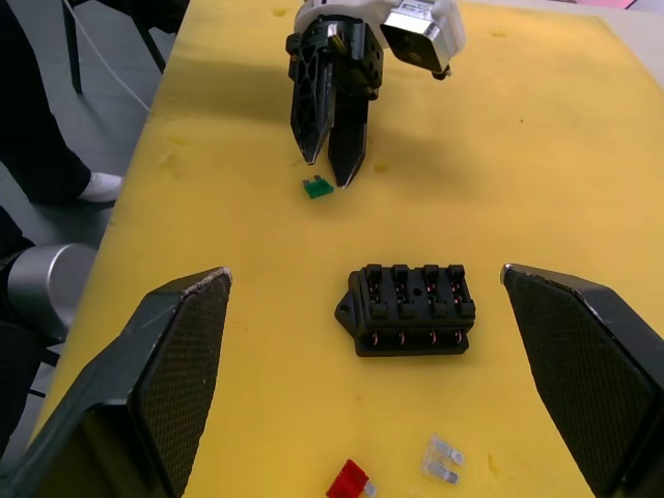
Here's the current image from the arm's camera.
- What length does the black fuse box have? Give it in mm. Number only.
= 77
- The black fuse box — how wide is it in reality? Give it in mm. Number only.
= 50
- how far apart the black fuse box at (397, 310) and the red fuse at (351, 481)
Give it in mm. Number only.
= 85
